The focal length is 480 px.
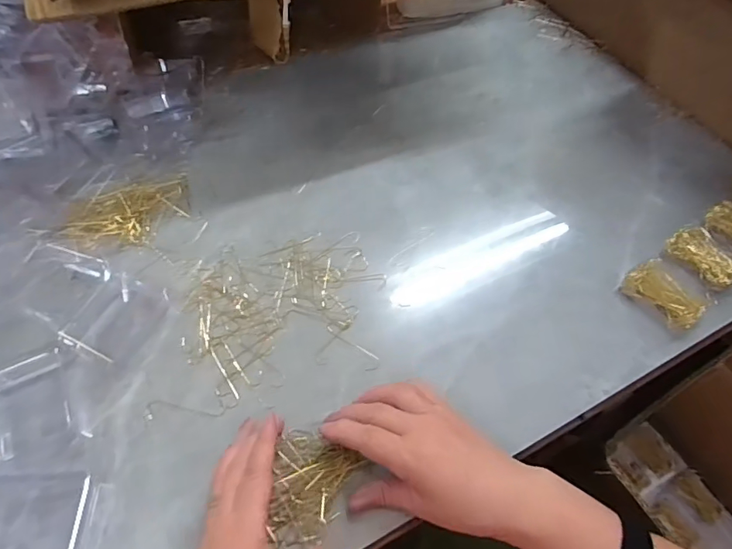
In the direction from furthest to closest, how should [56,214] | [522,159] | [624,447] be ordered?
1. [624,447]
2. [522,159]
3. [56,214]

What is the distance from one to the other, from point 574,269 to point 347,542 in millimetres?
330

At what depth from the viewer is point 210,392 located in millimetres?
423

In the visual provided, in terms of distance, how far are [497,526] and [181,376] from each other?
0.28 meters

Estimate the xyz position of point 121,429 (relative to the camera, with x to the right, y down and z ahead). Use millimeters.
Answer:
(-195, 123, 410)

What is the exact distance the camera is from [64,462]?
15.63 inches

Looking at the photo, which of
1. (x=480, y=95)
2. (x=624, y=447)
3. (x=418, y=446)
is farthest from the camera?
(x=624, y=447)

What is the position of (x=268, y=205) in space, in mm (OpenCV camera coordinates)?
(-106, -78, 534)

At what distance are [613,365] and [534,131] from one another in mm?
323

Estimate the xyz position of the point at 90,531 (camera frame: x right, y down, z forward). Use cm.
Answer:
(-19.5, 18.2, 37.0)

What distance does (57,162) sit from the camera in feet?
1.75

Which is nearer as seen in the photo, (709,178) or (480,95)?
(709,178)

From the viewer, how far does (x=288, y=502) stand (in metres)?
0.37

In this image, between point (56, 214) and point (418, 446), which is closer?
point (418, 446)

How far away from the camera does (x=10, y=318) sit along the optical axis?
45.2 cm

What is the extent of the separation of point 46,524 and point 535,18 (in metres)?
0.92

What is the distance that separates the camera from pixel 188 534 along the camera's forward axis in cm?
36.6

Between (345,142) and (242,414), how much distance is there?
13.64 inches

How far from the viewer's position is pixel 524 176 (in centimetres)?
56.5

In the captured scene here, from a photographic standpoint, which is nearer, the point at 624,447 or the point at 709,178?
the point at 709,178

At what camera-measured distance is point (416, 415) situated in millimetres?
365

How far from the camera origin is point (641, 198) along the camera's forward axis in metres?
0.54

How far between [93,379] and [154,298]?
84 mm
